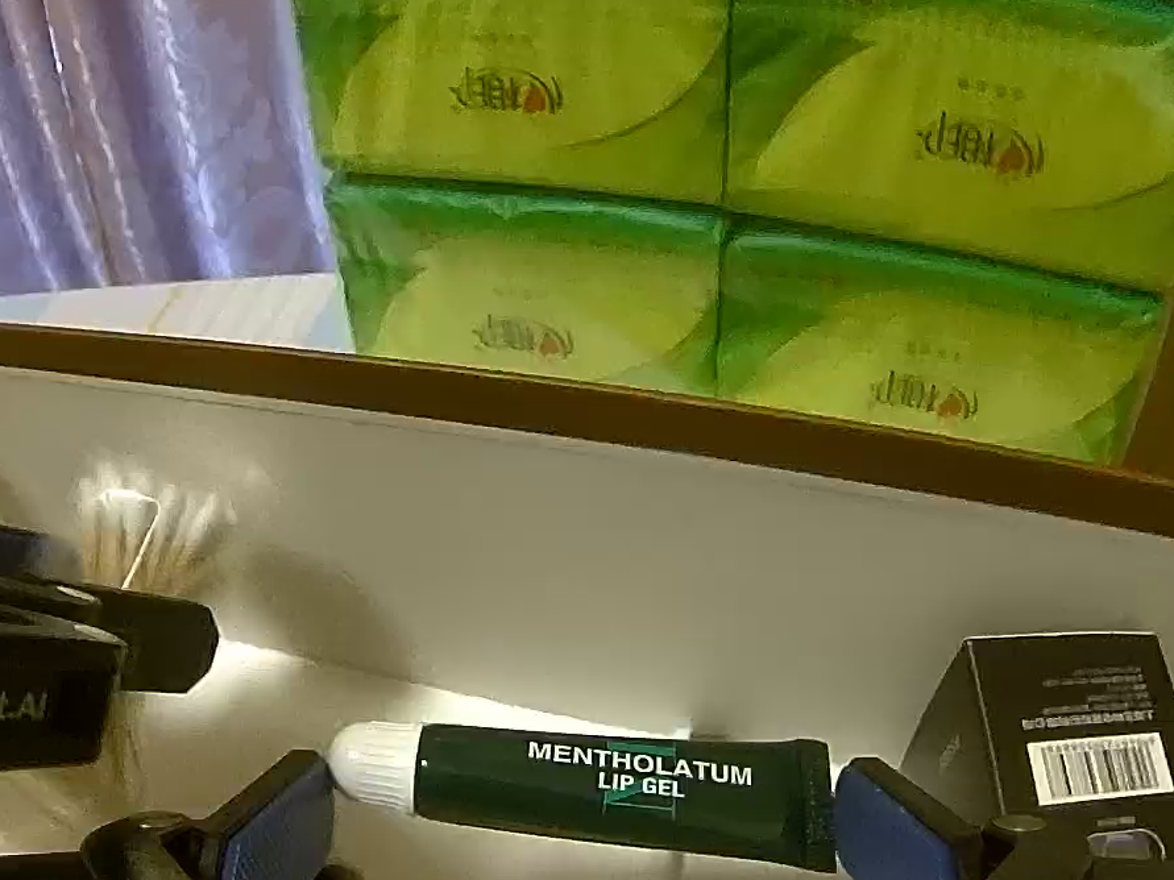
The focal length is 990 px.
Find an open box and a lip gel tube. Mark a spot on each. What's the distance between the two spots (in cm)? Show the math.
Open box: pixel (853, 469), depth ≈ 16.6 cm
Lip gel tube: pixel (615, 785), depth ≈ 13.5 cm
Difference in the image plane ≈ 6.3 cm
Depth difference = 16.6 − 13.5 = 3.1 cm
Total distance = √(difference in the image plane² + depth difference²) = √(6.3² + 3.1²) = 7.0 cm
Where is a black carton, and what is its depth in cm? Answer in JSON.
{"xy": [1063, 719], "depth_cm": 16.3}
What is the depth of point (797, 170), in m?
0.248
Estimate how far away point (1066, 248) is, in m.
0.236
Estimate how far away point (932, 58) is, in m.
0.215
